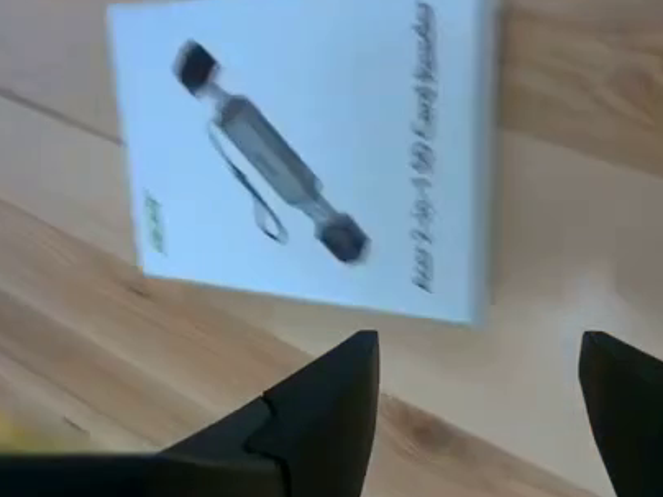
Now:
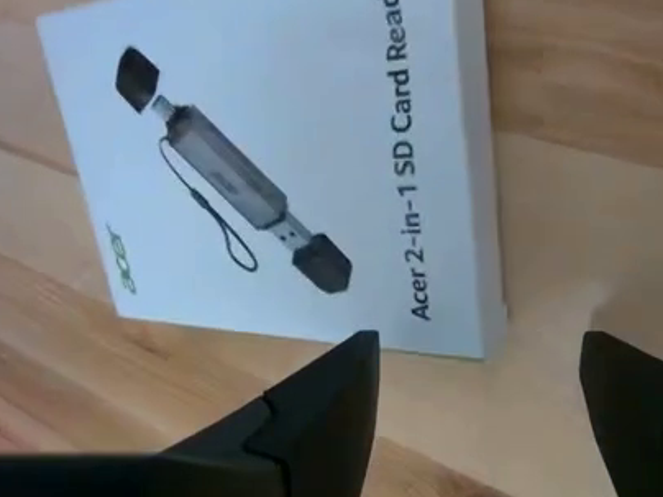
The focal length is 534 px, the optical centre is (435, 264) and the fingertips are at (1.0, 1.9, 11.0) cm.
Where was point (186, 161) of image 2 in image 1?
[231, 142]
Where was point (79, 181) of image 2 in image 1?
[126, 150]
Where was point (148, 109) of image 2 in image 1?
[203, 94]
